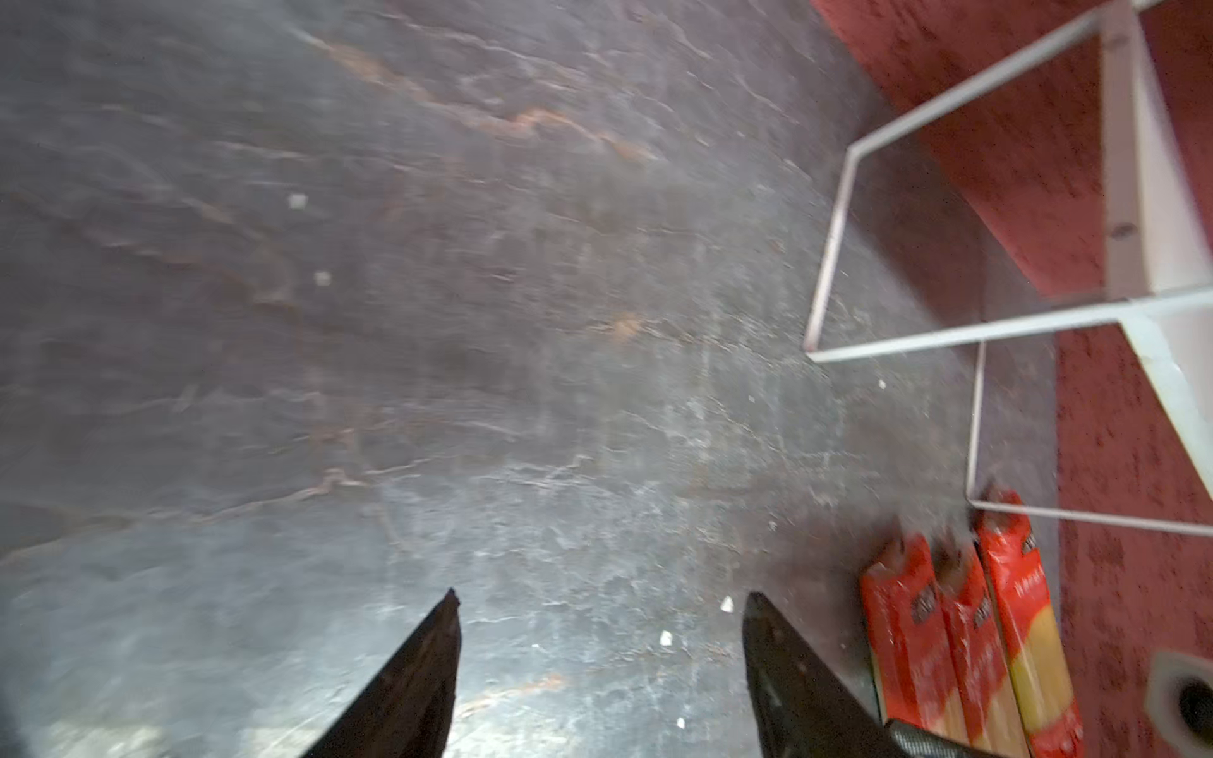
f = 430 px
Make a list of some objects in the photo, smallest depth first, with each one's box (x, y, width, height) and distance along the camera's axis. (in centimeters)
1. red snack packet: [860, 534, 108, 210], 30.6 cm
2. red snack packet: [938, 543, 91, 215], 36.8 cm
3. red snack packet: [977, 512, 108, 246], 43.4 cm

